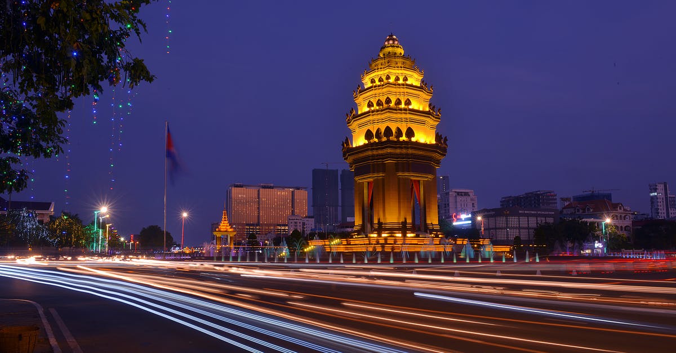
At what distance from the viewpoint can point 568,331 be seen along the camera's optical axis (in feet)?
38.8

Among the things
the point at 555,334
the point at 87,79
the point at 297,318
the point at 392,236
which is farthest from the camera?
the point at 392,236

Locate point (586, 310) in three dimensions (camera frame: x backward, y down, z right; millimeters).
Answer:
(-15172, 3797, 7028)

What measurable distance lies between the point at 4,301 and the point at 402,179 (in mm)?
51169

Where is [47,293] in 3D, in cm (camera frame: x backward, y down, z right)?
(-2192, 479, -1191)

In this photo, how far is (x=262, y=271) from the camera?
34.3m

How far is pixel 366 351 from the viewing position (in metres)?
9.57

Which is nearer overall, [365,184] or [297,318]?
[297,318]

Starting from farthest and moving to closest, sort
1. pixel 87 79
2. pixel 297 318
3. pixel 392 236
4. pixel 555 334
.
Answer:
pixel 392 236 > pixel 297 318 > pixel 555 334 > pixel 87 79

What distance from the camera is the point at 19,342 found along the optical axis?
8.57 meters

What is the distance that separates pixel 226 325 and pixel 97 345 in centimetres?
300

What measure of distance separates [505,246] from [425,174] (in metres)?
14.4

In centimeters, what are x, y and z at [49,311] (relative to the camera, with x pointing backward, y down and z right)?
(-1612, 407, -869)

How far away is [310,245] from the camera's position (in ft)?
235

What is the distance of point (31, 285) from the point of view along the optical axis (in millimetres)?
25797

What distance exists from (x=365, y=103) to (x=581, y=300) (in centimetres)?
5441

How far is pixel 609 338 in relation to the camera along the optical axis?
10.9 meters

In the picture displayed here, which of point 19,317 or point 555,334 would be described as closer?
point 555,334

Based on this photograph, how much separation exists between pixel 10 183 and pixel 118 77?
6.64m

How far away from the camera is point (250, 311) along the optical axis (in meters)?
15.4

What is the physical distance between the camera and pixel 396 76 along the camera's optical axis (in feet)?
224

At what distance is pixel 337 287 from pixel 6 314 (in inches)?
503

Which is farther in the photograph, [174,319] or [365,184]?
[365,184]
